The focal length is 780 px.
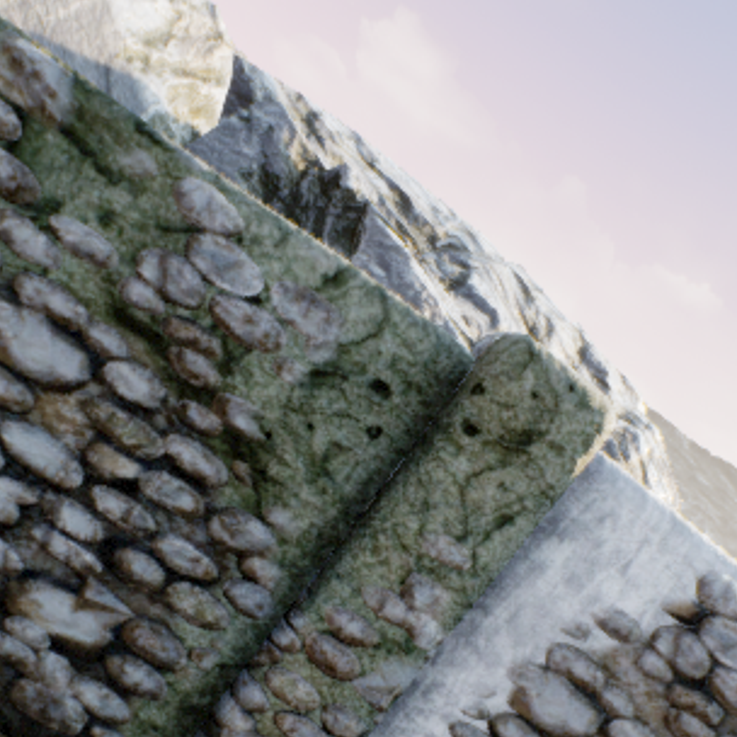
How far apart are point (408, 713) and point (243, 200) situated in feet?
8.80

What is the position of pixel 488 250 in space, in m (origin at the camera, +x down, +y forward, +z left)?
(-2.28, 16.68, -2.46)

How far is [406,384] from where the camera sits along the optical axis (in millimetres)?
3784

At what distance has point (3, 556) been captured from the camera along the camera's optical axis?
3757 millimetres

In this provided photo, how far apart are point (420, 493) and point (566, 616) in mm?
1044

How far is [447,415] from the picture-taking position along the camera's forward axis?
372 centimetres

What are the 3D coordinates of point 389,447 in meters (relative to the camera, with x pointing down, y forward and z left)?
(0.40, 3.79, -0.10)

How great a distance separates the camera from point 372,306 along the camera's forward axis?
3770 millimetres

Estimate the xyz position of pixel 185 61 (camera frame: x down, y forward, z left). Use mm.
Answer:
(-3066, 8634, 1893)

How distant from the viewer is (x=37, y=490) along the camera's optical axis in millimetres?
3753

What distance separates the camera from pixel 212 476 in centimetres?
377

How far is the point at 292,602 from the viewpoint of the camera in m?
3.81

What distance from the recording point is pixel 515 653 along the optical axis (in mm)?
3848

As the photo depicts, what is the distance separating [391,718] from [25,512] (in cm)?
214

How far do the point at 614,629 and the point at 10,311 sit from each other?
337cm

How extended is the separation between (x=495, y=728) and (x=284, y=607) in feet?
4.26

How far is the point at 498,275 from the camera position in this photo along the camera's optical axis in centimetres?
1342

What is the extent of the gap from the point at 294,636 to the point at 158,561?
0.78 m
